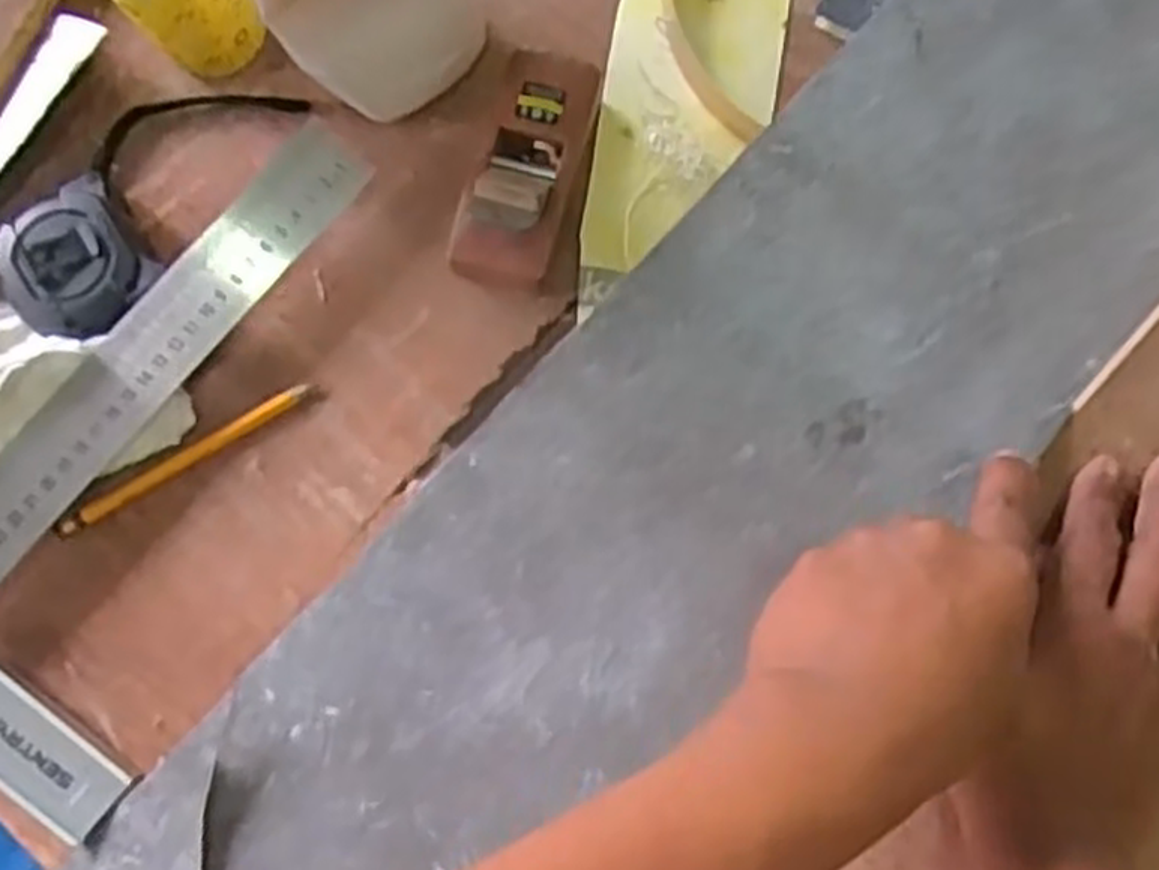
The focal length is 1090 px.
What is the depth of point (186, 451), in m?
0.490
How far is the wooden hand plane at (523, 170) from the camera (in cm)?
49.3
